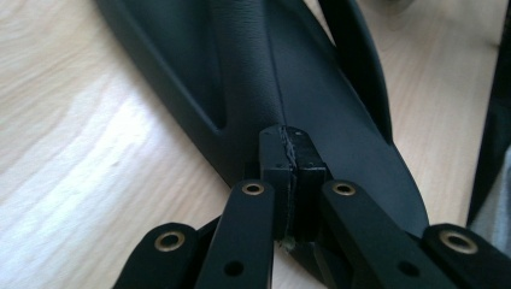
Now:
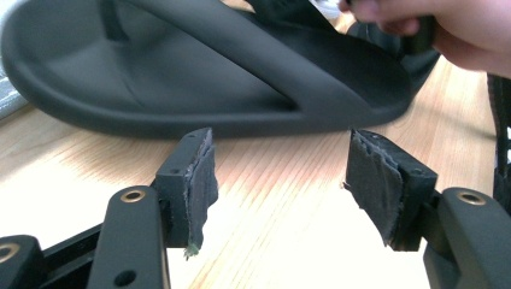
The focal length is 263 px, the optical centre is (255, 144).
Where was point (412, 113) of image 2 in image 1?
[412, 15]
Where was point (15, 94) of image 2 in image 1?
out of view
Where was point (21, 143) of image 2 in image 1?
out of view
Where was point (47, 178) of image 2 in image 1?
out of view
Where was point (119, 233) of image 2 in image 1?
on the gripper
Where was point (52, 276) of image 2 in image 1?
on the gripper
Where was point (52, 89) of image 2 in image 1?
out of view
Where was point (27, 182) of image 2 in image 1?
out of view
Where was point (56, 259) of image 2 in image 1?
on the gripper
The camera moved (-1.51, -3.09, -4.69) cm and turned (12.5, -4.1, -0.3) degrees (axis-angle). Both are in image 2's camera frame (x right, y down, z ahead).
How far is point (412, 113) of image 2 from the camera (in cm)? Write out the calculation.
Match in image 1: (412, 15)
Lens distortion: small
Without the rotation = (412, 15) rotated by (-12.5, 4.1, 0.3) degrees = (425, 77)
Disparity in y = 77 - 113 = -36 px
Pixels from centre = 77 - 144 = -67 px
Depth = (focal length · move down - pixels from centre · move ahead) / disparity = (263 · (-3.09) - (-67) · (-4.69)) / (-36) = (-812.67 - 314.23) / (-36) = -1126.9 / (-36) = 31.3 cm
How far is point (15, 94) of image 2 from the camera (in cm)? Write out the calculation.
Match in image 1: out of view, so can't triangulate
Depth by eye ≈ 17.8 cm
